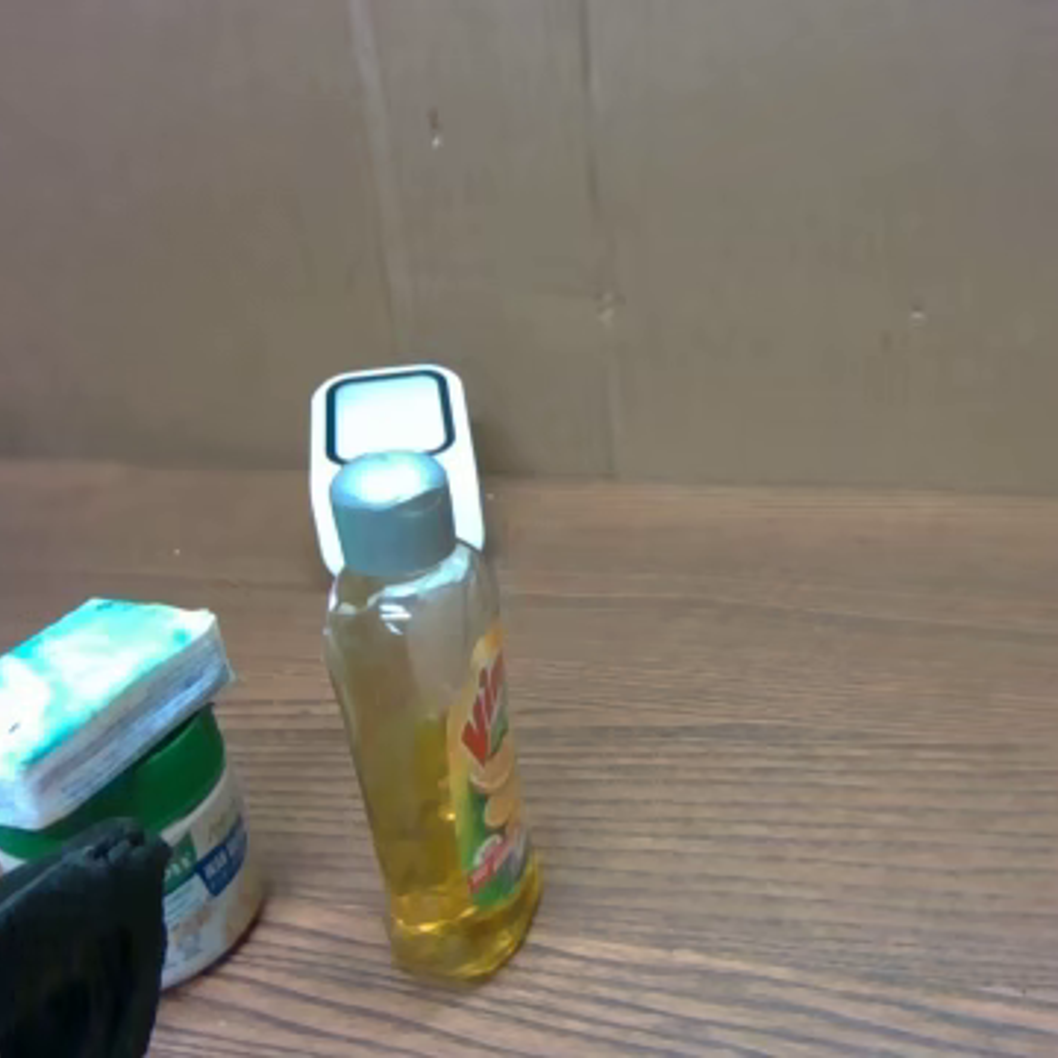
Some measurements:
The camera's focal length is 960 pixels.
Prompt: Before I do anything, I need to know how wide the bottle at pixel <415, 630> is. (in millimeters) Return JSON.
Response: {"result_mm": 43}

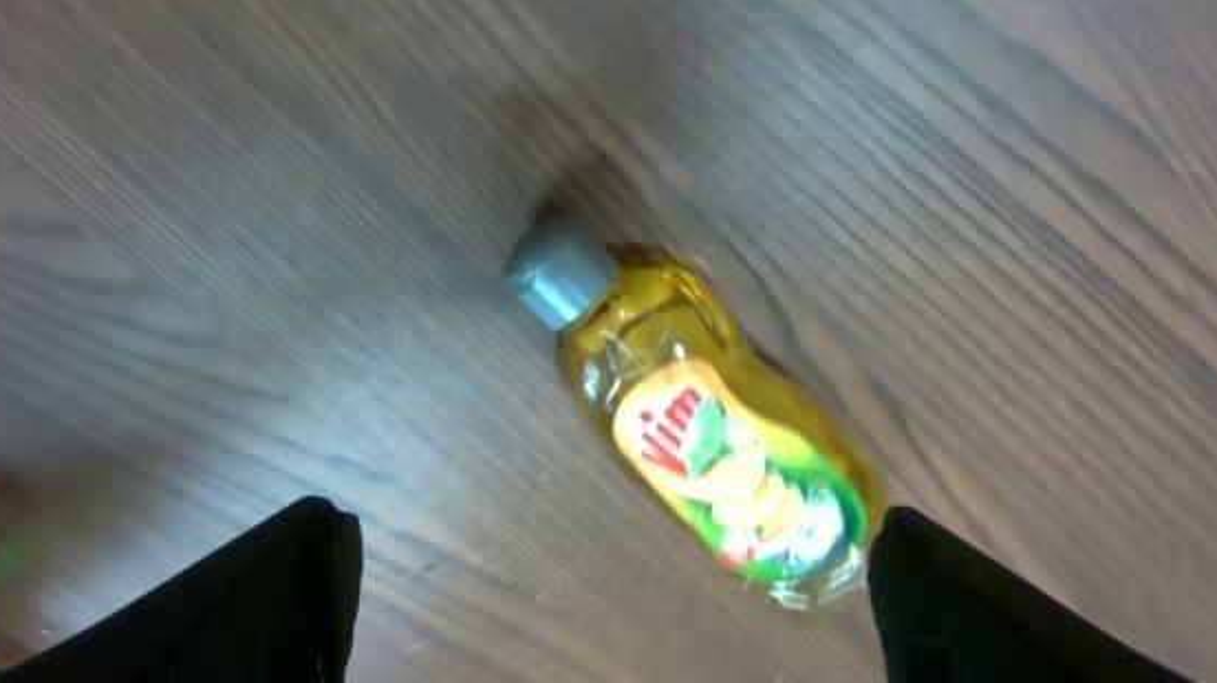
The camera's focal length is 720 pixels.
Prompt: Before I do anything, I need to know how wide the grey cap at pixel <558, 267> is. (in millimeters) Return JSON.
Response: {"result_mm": 30}

